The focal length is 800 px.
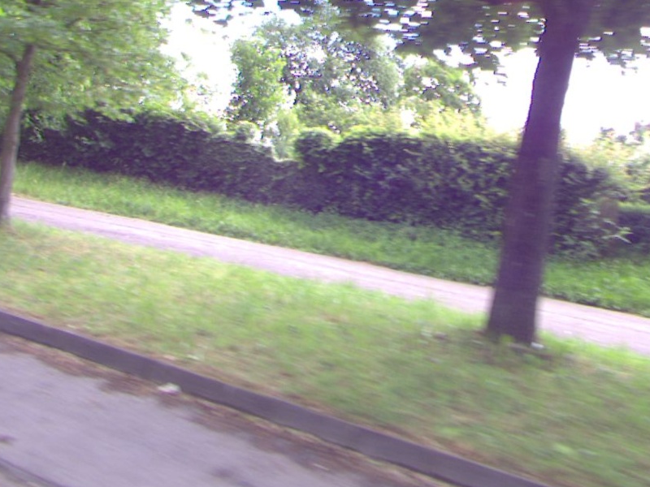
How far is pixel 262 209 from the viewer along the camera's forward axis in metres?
18.1

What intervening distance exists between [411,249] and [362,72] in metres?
24.7

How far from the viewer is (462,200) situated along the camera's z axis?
15383 mm

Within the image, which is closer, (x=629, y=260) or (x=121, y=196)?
(x=629, y=260)

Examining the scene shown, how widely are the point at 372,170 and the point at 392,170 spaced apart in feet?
1.66

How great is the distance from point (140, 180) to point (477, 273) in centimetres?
1133

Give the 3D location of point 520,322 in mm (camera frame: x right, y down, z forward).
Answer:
(1539, 599, 6256)

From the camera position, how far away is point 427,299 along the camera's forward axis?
35.1 ft

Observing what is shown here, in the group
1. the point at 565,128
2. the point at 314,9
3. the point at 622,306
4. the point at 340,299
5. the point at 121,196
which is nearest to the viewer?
the point at 565,128

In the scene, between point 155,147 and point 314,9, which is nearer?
point 314,9

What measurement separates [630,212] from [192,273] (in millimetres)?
8095

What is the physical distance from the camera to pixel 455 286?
41.1 ft

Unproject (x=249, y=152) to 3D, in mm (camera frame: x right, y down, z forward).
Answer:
(-1737, -2032, 18796)

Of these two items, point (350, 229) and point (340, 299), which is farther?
point (350, 229)

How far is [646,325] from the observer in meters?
10.8

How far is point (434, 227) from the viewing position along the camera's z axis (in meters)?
15.6

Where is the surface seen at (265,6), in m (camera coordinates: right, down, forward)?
(-0.53, -2.04, 7.10)

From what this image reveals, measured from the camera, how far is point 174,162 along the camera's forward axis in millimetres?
20637

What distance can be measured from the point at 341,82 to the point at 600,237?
2485cm

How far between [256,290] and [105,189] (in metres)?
13.5

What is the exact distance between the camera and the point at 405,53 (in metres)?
7.63

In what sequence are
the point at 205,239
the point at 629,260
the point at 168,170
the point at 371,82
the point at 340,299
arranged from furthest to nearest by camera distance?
the point at 371,82 → the point at 168,170 → the point at 205,239 → the point at 629,260 → the point at 340,299

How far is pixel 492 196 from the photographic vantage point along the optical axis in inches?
583
